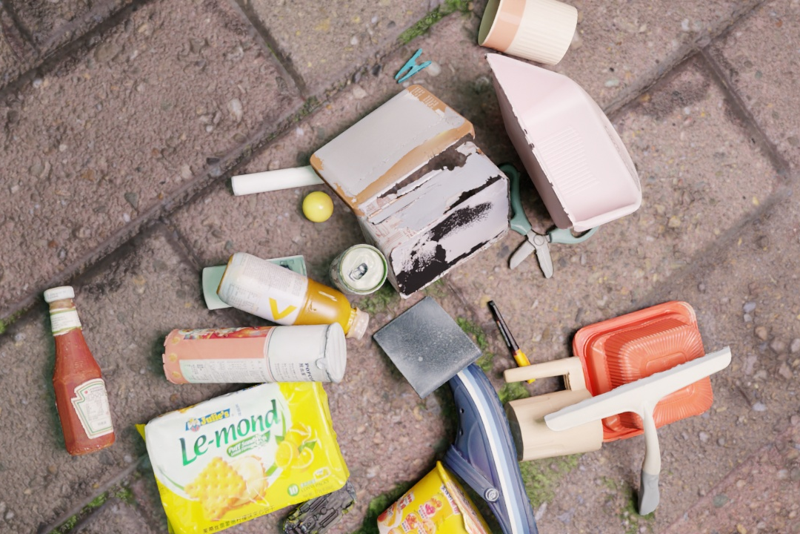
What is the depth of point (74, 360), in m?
0.811
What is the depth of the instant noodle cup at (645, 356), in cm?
90.9
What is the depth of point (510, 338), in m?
0.913
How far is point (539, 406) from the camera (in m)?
0.849
